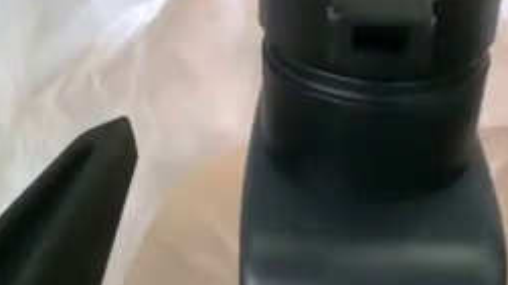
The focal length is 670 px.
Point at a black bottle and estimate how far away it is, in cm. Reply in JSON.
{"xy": [375, 257], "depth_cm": 9.5}
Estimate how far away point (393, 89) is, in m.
0.09
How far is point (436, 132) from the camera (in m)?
0.10
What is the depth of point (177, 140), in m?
0.19
